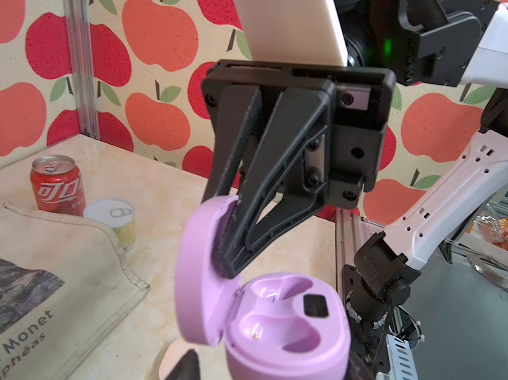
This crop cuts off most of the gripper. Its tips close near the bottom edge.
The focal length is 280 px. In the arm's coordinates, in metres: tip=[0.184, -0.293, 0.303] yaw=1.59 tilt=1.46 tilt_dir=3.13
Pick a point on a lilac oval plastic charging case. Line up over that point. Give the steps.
Lilac oval plastic charging case: pixel (279, 317)
Going straight down, the gripper lands at: (270, 363)
Offset right in the image ≈ -0.001 m
Offset up in the image ≈ 0.007 m
Image right, in the arm's axes = (cos(yaw), sin(yaw)) = (cos(1.59), sin(1.59)) = (-0.019, 1.000)
Image up, in the arm's axes = (-sin(yaw), cos(yaw)) = (-1.000, -0.019)
Move = offset right × image right + offset up × image up = -0.001 × (-0.019, 1.000) + 0.007 × (-1.000, -0.019) = (-0.007, -0.001) m
Target = tip + move = (0.184, -0.293) + (-0.007, -0.001) = (0.177, -0.294) m
Length of the move = √((-0.007)² + (-0.001)²) = 0.007 m
Lined up before moving (within 0.02 m)? 0.007 < 0.02, so yes
